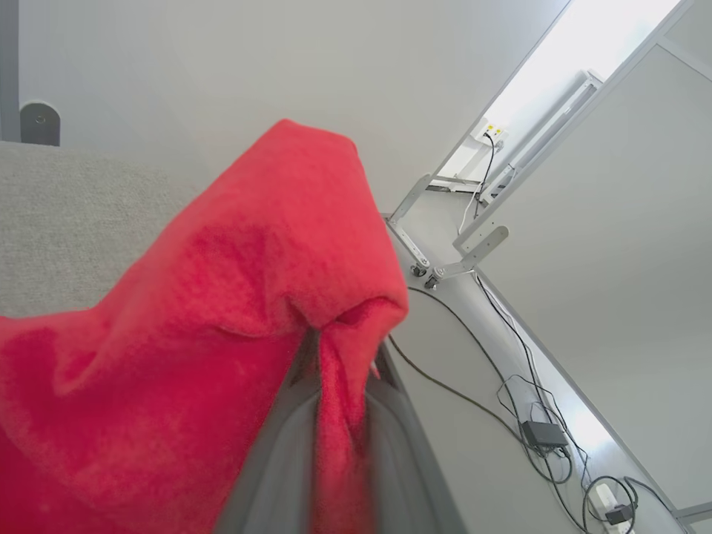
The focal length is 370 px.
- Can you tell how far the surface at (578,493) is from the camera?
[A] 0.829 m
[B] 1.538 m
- A
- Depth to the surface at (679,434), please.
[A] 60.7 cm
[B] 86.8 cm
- B
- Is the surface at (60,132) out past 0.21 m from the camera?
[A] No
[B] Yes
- B
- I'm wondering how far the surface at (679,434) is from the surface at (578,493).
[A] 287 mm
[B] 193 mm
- A
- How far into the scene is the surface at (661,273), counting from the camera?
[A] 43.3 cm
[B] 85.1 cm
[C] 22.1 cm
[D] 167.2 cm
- B
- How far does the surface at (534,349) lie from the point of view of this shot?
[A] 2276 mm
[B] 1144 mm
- B
